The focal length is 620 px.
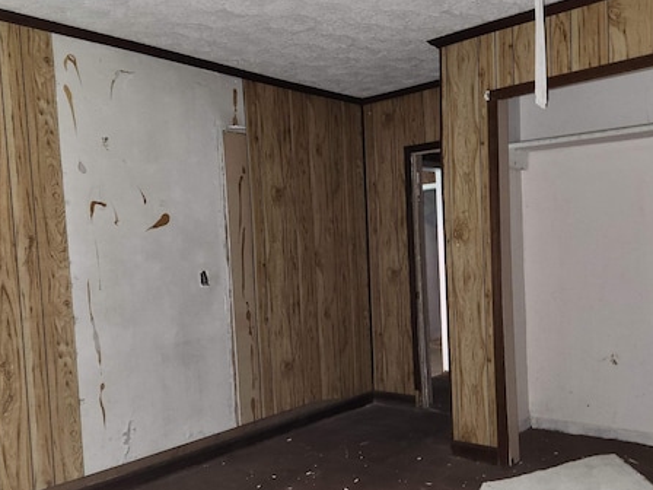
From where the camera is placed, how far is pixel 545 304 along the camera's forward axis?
461cm

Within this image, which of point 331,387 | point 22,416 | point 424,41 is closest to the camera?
point 22,416

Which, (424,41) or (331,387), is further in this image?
(331,387)

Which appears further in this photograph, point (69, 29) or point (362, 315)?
point (362, 315)

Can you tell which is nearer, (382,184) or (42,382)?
(42,382)

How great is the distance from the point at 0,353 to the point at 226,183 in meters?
1.85

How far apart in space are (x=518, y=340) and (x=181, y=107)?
2923 mm

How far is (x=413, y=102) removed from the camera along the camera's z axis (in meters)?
5.32

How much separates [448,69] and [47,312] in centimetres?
280

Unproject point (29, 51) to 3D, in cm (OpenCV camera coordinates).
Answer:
(-160, -104, 352)

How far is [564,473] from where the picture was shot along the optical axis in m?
3.61

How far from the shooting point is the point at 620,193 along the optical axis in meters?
4.24

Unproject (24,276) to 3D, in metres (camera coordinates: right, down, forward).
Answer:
(-1.61, 0.17, 3.41)

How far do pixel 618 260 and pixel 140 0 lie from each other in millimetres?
3415

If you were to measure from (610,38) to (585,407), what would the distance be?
258 centimetres

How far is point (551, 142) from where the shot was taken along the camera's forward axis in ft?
14.1

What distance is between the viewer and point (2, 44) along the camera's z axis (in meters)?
3.41

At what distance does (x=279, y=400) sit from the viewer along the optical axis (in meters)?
4.79

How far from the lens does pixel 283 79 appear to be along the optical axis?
486 cm

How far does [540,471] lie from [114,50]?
363 cm

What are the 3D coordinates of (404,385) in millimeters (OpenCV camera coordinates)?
(697, 1254, 5439)

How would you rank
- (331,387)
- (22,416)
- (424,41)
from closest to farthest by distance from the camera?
(22,416), (424,41), (331,387)

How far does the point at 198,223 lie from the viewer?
4307 millimetres
